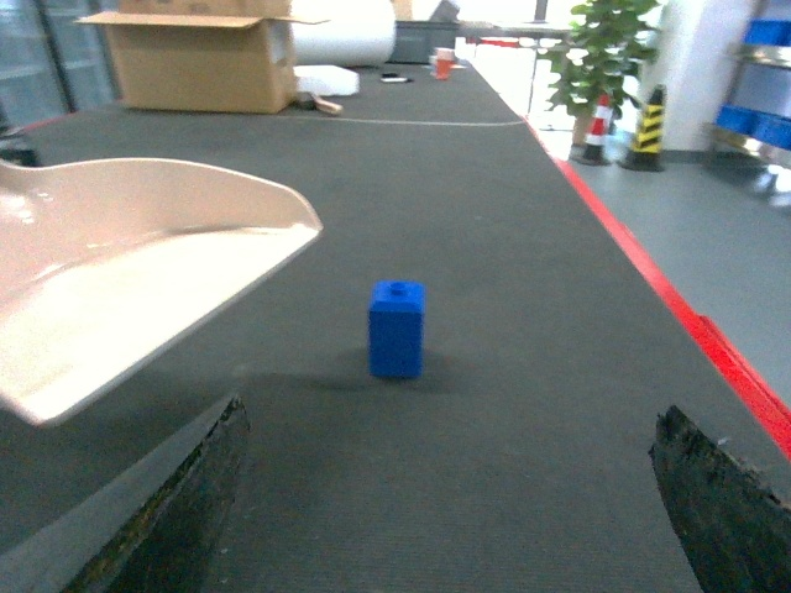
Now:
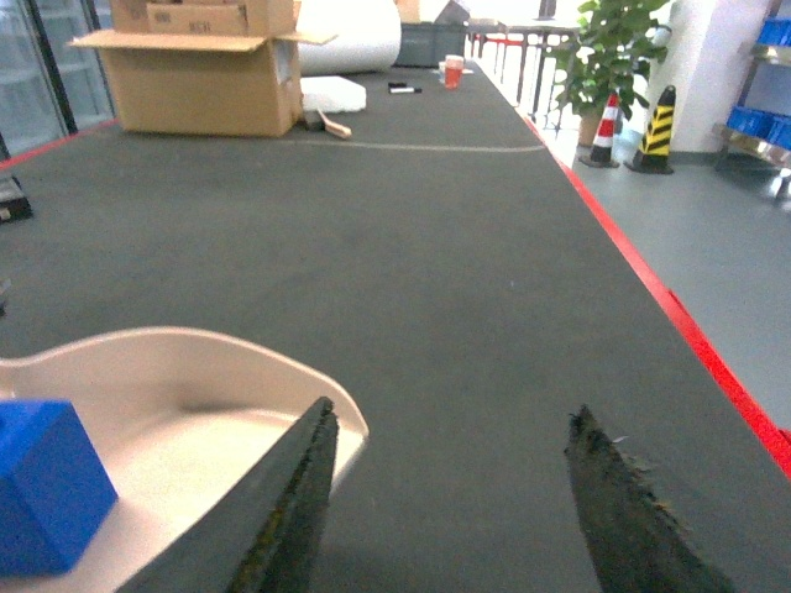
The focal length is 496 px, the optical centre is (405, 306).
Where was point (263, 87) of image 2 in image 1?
[258, 64]
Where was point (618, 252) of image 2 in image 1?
[580, 198]
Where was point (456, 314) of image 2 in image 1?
[424, 237]
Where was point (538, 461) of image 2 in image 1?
[482, 330]
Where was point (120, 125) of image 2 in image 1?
[124, 104]
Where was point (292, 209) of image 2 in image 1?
[281, 165]
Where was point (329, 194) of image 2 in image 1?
[316, 155]
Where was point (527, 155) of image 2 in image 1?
[506, 128]
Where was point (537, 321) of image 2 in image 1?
[496, 243]
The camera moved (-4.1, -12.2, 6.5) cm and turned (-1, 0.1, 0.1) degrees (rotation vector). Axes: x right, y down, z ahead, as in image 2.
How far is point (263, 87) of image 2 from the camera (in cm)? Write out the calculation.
Match in image 1: (258, 64)
Lens distortion: small
Without the rotation = (258, 64) rotated by (1, -0.1, -0.1) degrees = (255, 53)
Disparity in y = 53 - 87 = -34 px
Pixels from centre = 53 - 306 = -253 px
Depth = (focal length · move down - pixels from centre · move ahead) / disparity = (496 · (-12.2) - (-253) · 6.5) / (-34) = (-6051.2 - (-1644.5)) / (-34) = -4406.7 / (-34) = 129.6 cm
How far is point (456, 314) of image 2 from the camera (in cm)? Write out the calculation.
Match in image 1: (424, 237)
Lens distortion: small
Without the rotation = (424, 237) rotated by (1, -0.1, -0.1) degrees = (423, 228)
Disparity in y = 228 - 314 = -86 px
Pixels from centre = 228 - 306 = -78 px
Depth = (focal length · move down - pixels from centre · move ahead) / disparity = (496 · (-12.2) - (-78) · 6.5) / (-86) = (-6051.2 - (-507)) / (-86) = -5544.2 / (-86) = 64.5 cm
